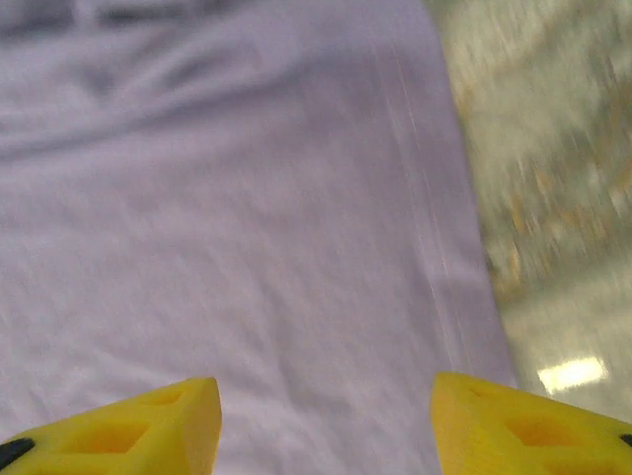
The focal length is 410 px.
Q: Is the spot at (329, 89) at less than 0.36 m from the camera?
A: yes
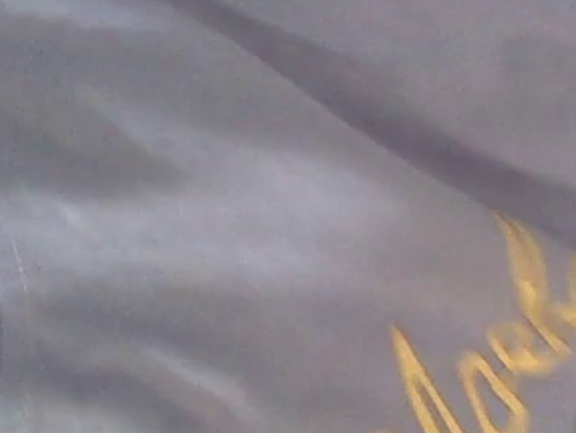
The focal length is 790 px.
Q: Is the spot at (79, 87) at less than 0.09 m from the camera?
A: no
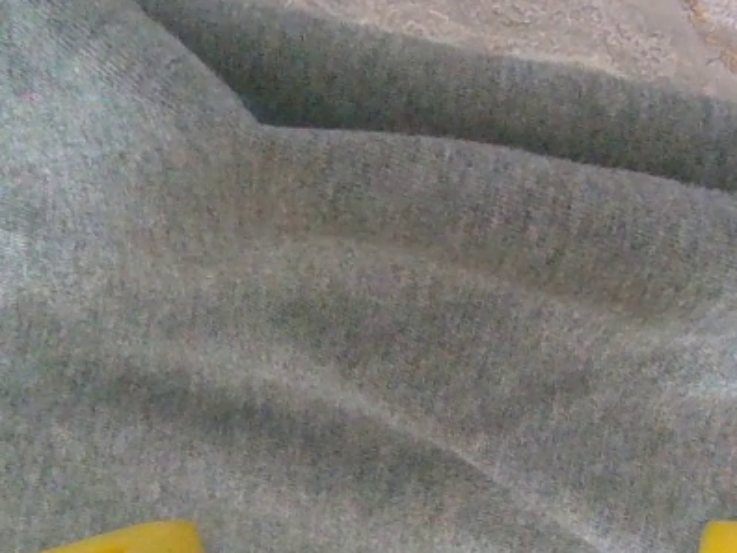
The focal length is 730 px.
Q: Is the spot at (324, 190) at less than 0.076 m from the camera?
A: no
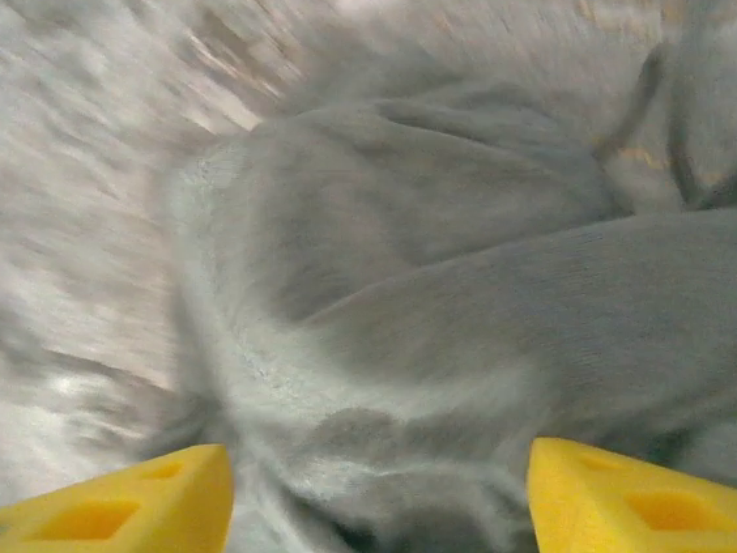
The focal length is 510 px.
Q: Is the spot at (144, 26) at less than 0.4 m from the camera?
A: yes
